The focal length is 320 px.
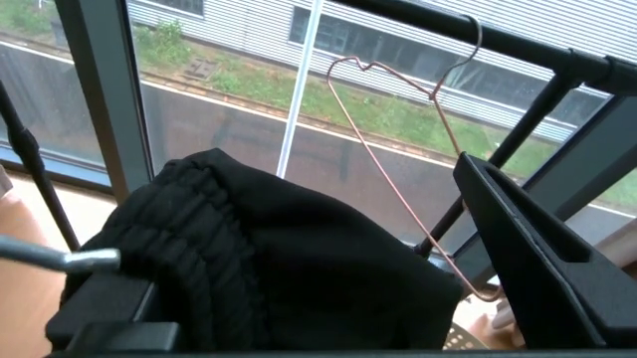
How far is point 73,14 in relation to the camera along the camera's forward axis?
0.39 meters

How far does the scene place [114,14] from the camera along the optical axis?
1.396ft

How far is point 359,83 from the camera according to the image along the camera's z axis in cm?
82.1

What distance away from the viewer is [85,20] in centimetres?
40.1

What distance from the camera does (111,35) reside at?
442mm

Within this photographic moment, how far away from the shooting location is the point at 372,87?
0.82 m
